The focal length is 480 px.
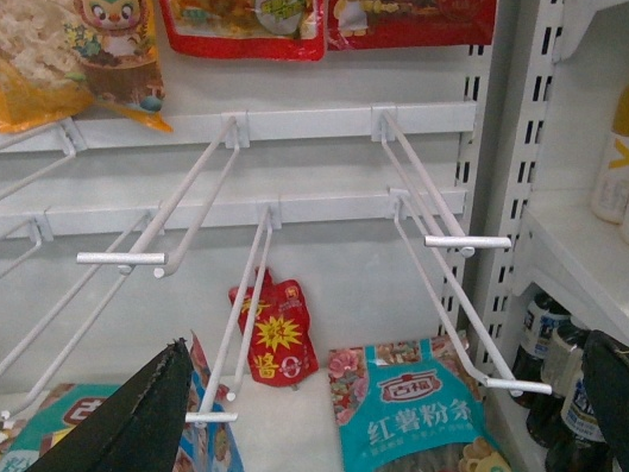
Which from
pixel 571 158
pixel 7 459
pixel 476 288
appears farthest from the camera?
pixel 476 288

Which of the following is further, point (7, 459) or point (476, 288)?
point (476, 288)

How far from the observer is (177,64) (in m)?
0.489

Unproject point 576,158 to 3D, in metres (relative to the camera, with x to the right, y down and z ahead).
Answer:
(0.314, -0.093, 0.561)

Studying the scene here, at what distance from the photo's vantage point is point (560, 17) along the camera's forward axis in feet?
1.611

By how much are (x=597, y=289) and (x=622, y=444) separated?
0.407 meters

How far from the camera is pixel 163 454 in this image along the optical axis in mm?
86

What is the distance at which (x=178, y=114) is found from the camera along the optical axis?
0.508m

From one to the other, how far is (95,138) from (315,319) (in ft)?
1.129

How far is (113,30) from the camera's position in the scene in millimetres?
419

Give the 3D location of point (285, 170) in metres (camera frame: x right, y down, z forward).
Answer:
(-0.031, -0.074, 0.548)

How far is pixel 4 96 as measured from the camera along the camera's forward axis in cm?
46.7

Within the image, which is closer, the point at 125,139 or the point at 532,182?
the point at 125,139

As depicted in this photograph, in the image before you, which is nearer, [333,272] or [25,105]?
[25,105]

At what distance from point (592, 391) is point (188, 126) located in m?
0.465

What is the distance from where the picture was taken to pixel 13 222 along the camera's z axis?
1.767 ft

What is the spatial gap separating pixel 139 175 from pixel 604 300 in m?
0.489

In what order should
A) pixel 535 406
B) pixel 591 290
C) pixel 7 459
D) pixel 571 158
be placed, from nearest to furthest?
pixel 591 290
pixel 7 459
pixel 571 158
pixel 535 406

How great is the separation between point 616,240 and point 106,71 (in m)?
0.538

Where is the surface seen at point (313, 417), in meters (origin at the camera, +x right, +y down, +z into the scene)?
(-0.001, 0.236, 0.612)

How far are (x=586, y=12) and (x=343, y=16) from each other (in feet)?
0.756

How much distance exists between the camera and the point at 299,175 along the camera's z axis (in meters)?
0.552

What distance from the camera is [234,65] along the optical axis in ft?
1.611
